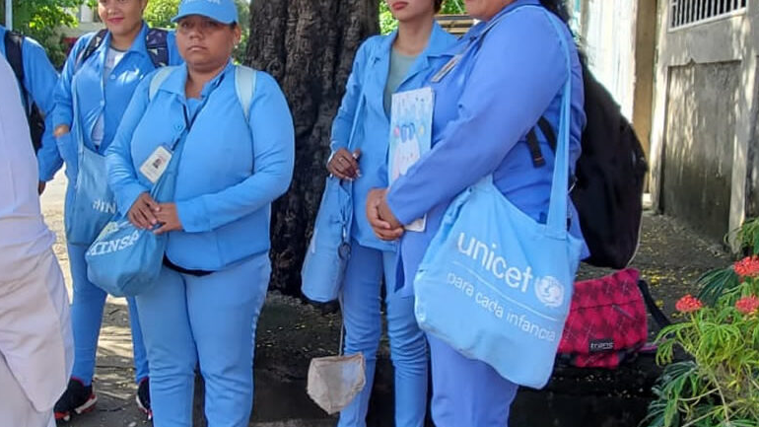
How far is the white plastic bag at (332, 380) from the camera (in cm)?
277.9
